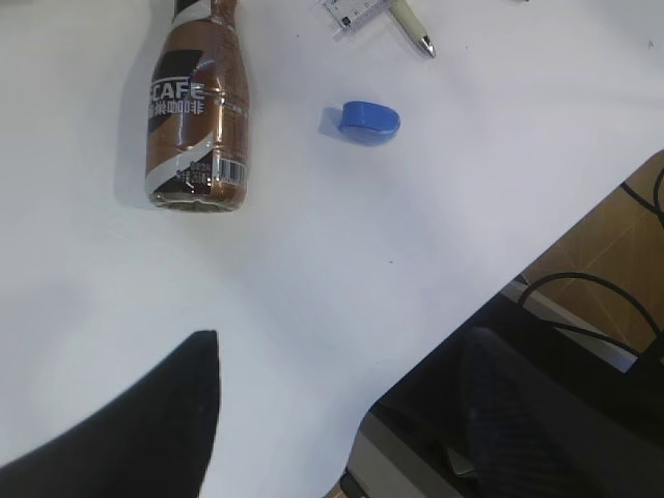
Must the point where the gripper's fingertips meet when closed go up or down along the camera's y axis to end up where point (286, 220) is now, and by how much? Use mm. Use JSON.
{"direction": "up", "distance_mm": 40}

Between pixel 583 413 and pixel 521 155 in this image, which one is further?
pixel 521 155

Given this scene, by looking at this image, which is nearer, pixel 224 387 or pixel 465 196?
pixel 224 387

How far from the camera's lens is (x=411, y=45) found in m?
0.379

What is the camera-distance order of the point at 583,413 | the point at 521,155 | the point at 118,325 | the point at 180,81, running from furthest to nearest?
the point at 521,155
the point at 118,325
the point at 180,81
the point at 583,413

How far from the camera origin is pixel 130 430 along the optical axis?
7.7 cm

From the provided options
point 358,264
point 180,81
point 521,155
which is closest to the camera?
point 180,81

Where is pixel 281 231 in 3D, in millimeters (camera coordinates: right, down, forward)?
(-35, 0, 353)

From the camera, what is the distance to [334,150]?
14.30 inches

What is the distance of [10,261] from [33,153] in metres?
0.069

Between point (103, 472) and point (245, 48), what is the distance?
32.9cm

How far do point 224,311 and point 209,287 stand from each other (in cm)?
1.9

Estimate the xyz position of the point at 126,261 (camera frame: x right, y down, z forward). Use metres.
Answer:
(-0.133, 0.019, 0.330)

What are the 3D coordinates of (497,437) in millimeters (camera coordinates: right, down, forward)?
(32, 39, 99)

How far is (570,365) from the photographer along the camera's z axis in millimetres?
632

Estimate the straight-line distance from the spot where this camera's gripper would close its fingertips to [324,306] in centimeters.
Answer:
23.7

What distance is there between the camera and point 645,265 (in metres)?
1.243

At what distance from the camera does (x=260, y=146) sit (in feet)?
1.156

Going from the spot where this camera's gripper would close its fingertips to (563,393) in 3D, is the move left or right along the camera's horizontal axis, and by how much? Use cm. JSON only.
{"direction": "right", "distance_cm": 3.8}

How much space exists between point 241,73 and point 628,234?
47.16 inches

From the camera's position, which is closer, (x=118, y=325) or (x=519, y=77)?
(x=118, y=325)

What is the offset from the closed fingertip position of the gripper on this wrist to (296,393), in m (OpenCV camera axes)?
(-0.027, 0.079, 0.229)

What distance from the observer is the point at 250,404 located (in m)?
0.343

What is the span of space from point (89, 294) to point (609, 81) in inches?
16.47

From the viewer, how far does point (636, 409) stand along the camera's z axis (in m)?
0.538

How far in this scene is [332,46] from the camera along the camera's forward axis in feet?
1.202

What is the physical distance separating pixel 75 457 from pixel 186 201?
234mm
